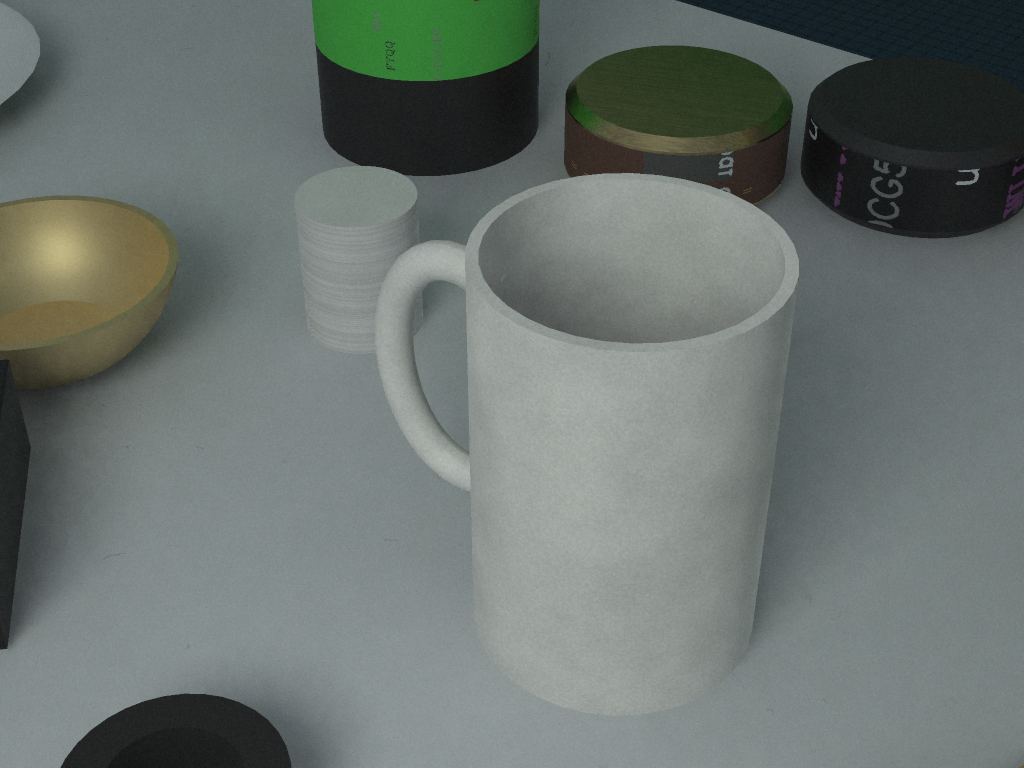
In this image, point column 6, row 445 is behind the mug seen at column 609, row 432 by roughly 98 millimetres.
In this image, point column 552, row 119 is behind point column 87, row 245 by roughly 111 millimetres.
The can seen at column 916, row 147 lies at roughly 532 millimetres from the camera.
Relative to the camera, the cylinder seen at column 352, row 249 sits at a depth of 470 millimetres.
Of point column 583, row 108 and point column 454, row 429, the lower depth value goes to point column 454, row 429.
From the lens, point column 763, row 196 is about 563 millimetres away.
